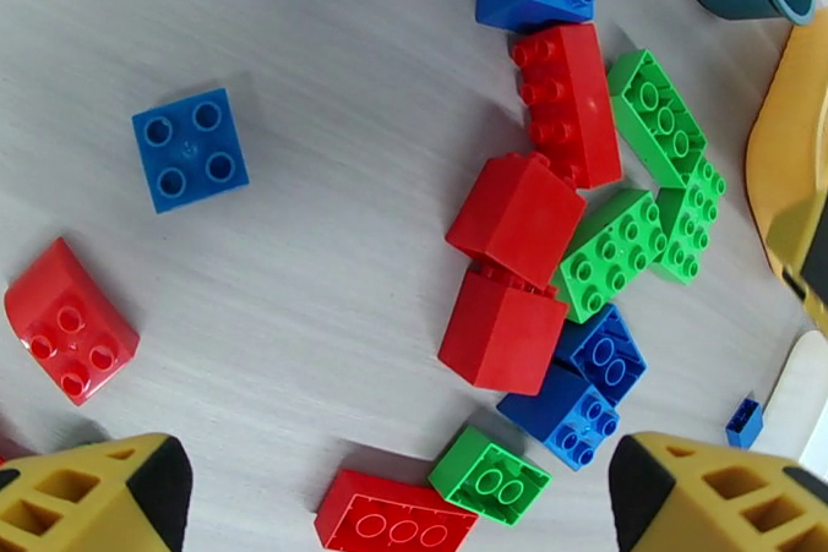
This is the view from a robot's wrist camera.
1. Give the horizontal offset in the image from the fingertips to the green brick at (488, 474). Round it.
5 cm to the right
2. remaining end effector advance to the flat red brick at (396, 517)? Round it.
6 cm
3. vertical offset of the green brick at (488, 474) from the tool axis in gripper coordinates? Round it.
10 cm down
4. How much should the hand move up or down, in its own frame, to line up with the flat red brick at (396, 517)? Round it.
10 cm down
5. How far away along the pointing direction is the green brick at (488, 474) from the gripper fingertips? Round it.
7 cm
